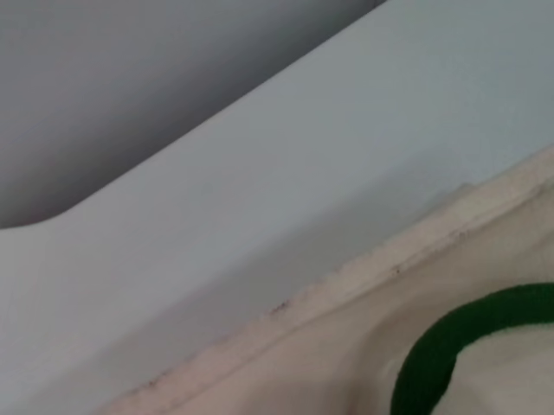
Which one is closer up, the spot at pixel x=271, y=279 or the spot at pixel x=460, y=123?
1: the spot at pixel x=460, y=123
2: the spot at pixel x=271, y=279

2

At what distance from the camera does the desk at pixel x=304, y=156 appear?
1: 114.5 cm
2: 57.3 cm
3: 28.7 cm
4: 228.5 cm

3

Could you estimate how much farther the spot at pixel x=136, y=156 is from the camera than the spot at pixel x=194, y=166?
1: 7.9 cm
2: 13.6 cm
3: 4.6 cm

3

